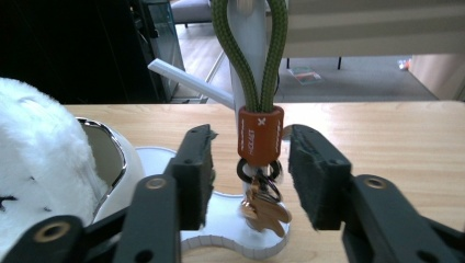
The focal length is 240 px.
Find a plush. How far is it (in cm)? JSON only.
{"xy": [52, 185], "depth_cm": 13.8}
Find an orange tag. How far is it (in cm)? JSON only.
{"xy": [259, 125], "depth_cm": 12.5}
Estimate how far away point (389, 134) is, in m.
0.313
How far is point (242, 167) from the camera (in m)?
0.147
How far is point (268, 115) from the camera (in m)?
0.123
